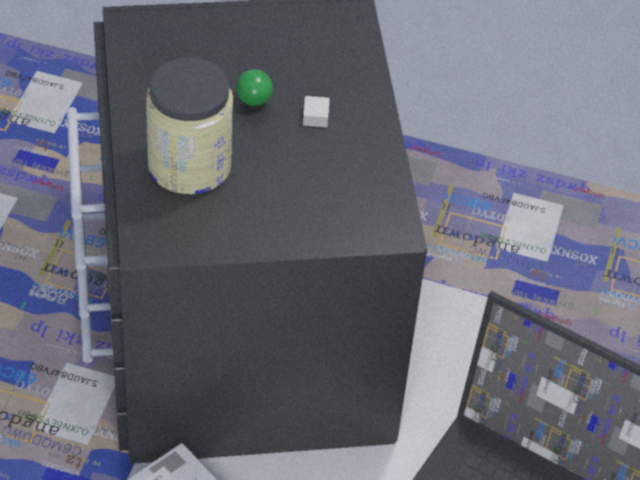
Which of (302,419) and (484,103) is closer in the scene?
(302,419)

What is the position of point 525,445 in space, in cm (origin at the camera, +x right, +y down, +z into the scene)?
(24.2, 24.2, 209.9)

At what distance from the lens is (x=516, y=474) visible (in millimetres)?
2084

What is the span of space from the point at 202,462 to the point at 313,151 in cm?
41.0

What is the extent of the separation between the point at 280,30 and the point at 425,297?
0.419 m

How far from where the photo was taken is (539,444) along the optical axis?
2085mm

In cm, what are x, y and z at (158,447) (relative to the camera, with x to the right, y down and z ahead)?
(-18.7, 24.0, 206.1)

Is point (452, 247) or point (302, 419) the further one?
point (452, 247)

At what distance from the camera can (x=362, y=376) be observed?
6.575 ft

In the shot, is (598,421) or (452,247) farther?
(452,247)

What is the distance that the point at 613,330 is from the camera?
2.250 metres

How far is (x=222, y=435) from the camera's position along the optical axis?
205.9 cm

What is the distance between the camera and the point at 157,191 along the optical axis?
1884 millimetres

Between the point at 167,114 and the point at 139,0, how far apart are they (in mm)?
2019

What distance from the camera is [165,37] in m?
2.038

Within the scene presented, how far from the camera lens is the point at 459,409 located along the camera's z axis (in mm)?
2126

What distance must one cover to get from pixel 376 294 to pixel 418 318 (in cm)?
35.9
